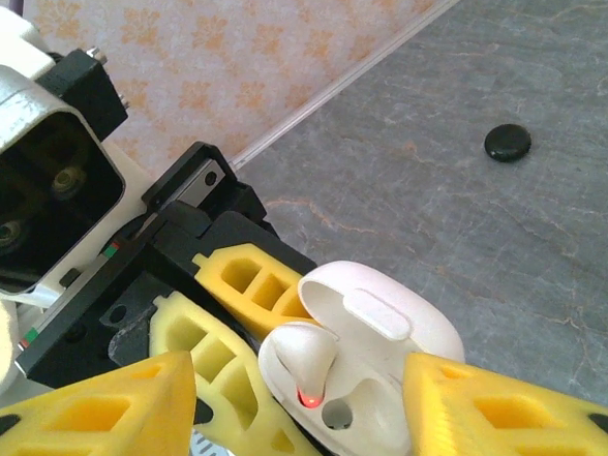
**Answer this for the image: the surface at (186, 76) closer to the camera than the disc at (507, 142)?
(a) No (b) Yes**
a

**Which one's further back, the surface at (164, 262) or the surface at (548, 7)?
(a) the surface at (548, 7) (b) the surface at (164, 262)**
a

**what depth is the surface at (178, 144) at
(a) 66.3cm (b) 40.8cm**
a

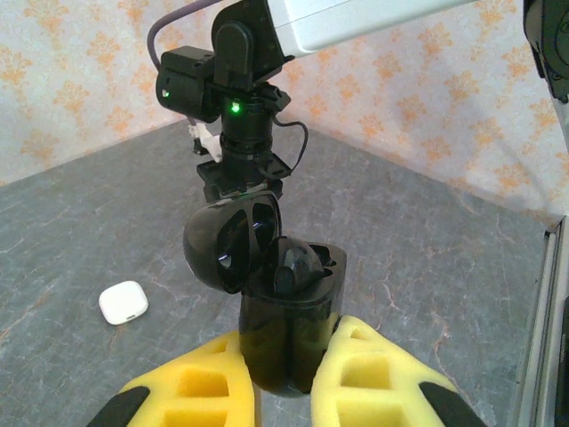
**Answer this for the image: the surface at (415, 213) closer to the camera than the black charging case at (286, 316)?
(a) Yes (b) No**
b

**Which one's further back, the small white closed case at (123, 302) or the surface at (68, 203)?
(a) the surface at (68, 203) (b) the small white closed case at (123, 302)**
a

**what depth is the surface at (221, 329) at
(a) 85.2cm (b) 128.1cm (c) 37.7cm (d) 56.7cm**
c

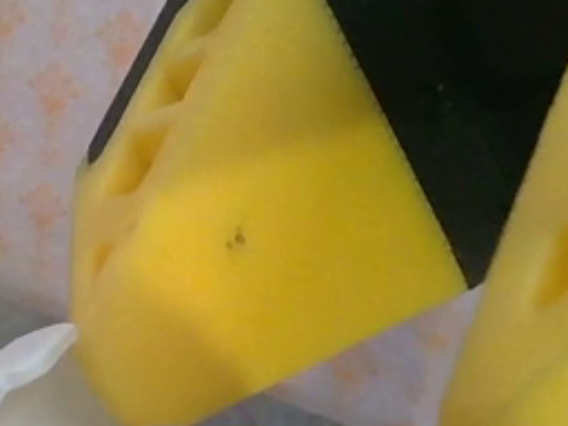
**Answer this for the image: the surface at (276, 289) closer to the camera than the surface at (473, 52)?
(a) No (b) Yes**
b

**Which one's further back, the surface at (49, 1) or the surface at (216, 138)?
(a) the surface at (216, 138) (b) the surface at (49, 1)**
b

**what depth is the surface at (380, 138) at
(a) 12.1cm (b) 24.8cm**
a

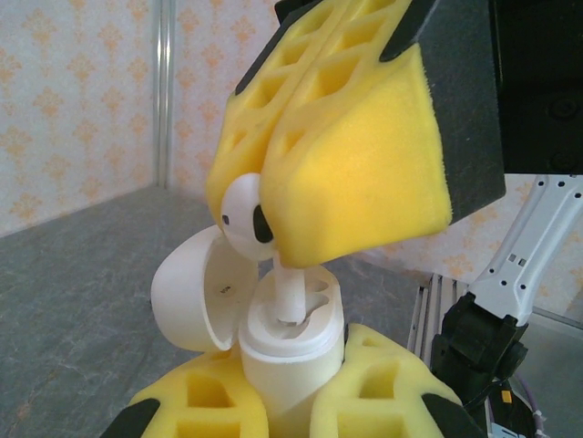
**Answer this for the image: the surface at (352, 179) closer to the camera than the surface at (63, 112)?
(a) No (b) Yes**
b

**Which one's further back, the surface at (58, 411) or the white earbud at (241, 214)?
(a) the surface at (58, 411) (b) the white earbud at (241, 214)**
a

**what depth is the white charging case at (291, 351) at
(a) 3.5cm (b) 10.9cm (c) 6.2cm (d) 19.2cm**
c

